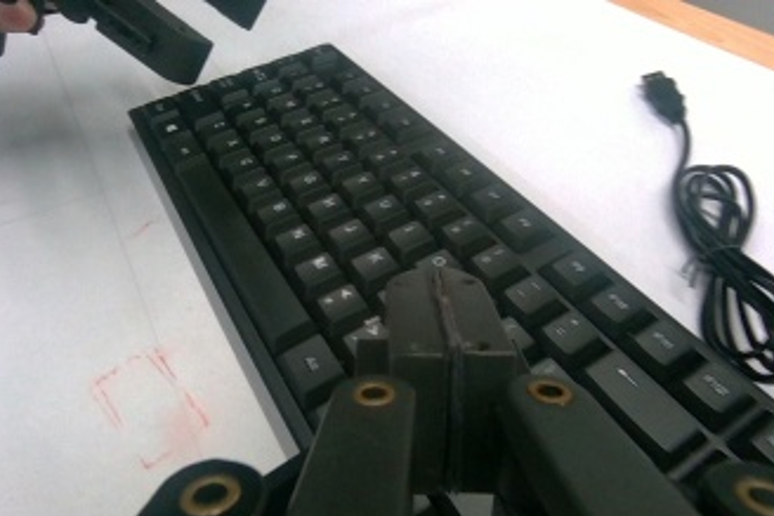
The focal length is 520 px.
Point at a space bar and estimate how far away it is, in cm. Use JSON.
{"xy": [279, 314], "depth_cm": 17.9}
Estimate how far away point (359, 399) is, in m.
0.070
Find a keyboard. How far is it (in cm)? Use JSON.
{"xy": [331, 194], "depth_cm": 21.7}
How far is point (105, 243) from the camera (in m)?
0.231
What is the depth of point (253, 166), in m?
0.233
